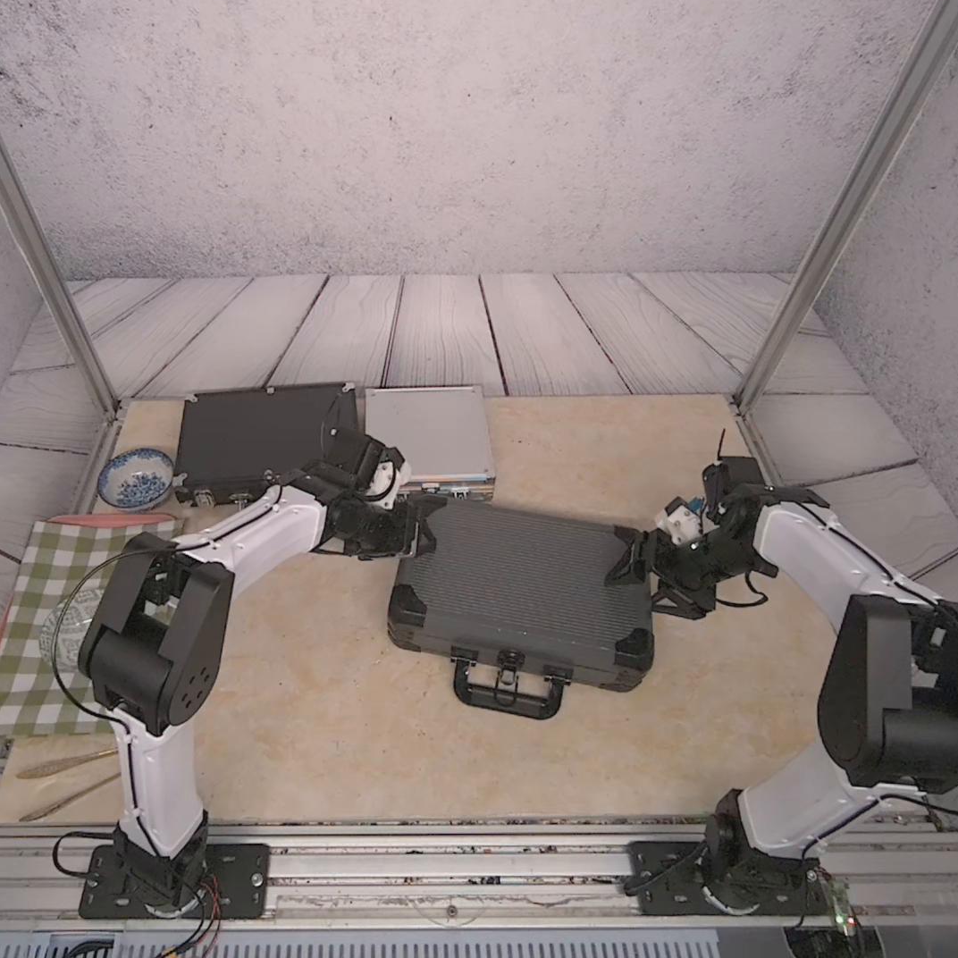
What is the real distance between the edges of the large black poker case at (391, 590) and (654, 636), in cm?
33.2
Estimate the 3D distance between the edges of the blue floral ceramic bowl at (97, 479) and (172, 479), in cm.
11.4
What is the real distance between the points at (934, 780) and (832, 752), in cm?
6.6
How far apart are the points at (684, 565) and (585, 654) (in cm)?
16.6
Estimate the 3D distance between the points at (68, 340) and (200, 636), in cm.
80.6
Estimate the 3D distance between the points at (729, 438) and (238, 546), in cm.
95.2
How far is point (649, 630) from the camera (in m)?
0.845
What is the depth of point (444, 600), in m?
0.869
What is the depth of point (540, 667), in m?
0.865
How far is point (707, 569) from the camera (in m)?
0.766
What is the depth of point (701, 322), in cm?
115.1
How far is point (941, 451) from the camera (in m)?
0.836
